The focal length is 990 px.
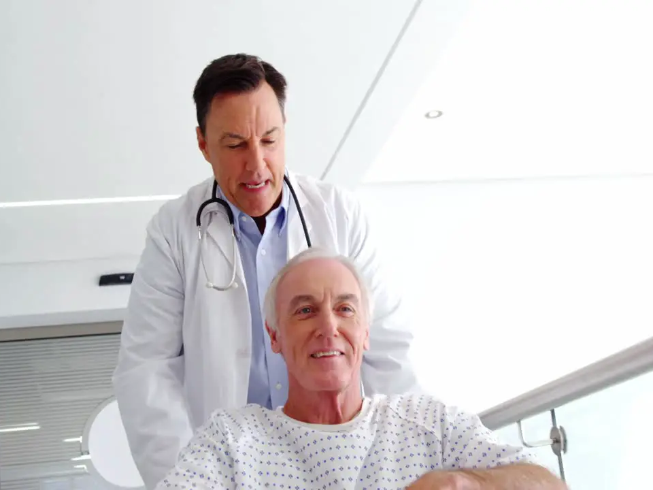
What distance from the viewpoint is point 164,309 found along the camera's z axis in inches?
80.3

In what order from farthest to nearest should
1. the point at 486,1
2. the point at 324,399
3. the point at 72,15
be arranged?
the point at 486,1, the point at 72,15, the point at 324,399

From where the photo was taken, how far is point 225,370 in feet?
6.47

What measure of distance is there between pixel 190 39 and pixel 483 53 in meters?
1.60

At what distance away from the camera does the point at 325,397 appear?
1690 millimetres

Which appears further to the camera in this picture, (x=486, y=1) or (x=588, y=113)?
(x=588, y=113)

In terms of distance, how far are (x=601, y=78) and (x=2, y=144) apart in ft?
9.39

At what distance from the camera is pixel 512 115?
5.22 meters

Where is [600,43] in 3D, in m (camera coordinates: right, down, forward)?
(1.26, -0.93, 4.51)

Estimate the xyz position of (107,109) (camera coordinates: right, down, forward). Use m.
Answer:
(-0.85, -0.53, 3.90)

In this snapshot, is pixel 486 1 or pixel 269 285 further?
pixel 486 1

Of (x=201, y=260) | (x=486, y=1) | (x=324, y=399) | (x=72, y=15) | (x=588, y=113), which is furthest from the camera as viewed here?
(x=588, y=113)

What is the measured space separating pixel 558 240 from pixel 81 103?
135 inches

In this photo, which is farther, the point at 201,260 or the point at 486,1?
the point at 486,1

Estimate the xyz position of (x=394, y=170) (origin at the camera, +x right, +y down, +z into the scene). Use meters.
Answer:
(0.41, -0.44, 5.86)

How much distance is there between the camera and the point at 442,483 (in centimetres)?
137

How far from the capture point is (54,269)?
559cm

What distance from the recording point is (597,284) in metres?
6.24

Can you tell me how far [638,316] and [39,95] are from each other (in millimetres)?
4116

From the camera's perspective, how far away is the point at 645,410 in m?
1.80

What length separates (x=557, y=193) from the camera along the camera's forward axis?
20.5ft

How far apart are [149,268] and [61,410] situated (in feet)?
12.8

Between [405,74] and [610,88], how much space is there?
164cm
